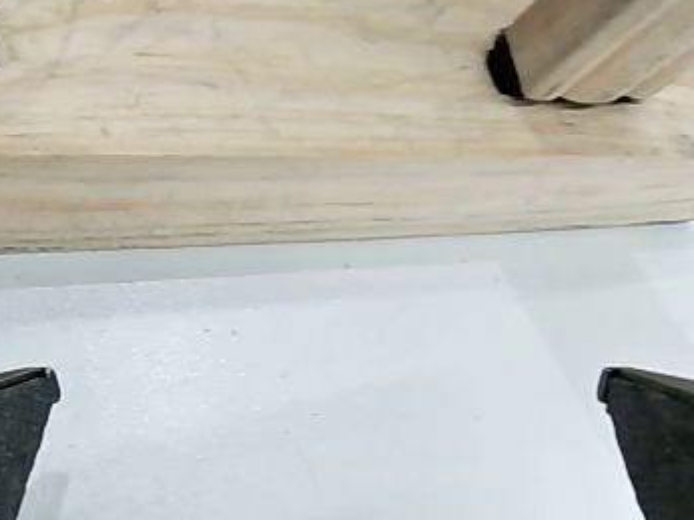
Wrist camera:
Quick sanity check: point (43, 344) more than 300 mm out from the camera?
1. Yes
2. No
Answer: 2. No
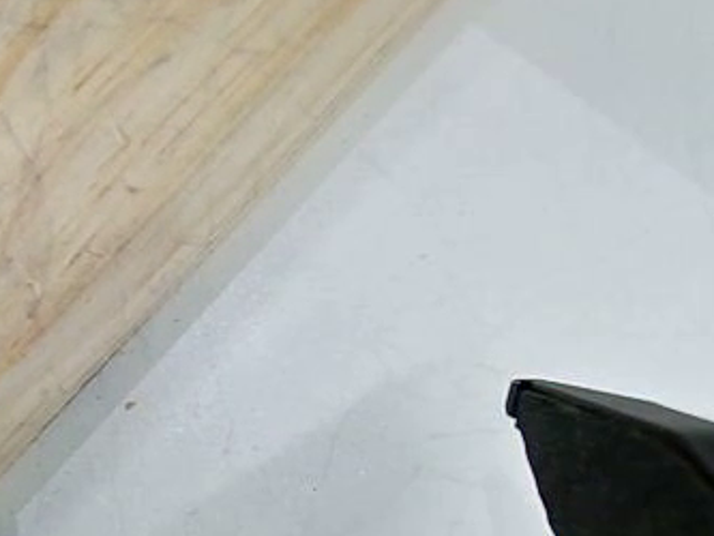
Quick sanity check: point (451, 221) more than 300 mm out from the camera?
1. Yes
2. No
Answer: 2. No
